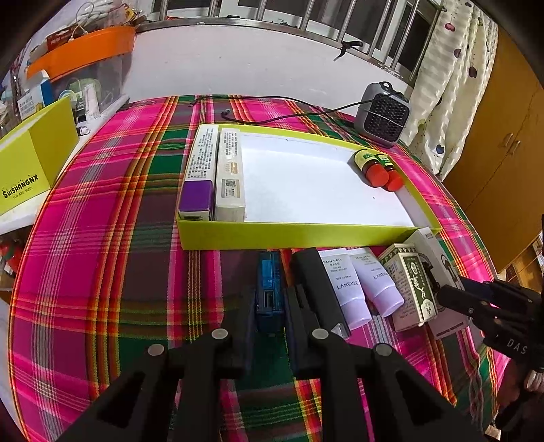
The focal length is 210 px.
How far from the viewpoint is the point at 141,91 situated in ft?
1.379

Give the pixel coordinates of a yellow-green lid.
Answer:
[30, 163]

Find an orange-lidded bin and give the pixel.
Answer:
(85, 51)

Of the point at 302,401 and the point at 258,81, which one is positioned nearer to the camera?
the point at 302,401

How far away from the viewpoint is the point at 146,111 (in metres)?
0.302

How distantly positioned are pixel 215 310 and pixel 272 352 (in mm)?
47

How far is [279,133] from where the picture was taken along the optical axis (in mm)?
234

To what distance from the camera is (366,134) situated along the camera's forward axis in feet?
1.258

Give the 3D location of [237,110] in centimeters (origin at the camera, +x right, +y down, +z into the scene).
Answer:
(-6.0, -23.9, 33.5)

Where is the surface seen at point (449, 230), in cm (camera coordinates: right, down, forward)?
(30.5, -1.4, 25.6)

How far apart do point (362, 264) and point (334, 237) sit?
0.035 metres

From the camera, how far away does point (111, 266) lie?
5.04 inches

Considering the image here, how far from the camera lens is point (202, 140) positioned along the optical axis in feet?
0.581

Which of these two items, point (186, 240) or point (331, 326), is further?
point (186, 240)

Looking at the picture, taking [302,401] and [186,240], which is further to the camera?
[186,240]

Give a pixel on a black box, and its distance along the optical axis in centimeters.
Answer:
[316,286], 12.6 centimeters

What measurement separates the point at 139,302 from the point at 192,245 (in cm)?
5.8

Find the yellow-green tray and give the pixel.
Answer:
(299,234)

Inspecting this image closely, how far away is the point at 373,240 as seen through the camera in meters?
0.177

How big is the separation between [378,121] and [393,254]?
35.1 cm

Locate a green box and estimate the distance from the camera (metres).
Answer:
(411, 286), 0.133 metres

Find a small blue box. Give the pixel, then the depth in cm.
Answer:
(270,288), 11.8 cm

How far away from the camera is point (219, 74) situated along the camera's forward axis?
467 mm
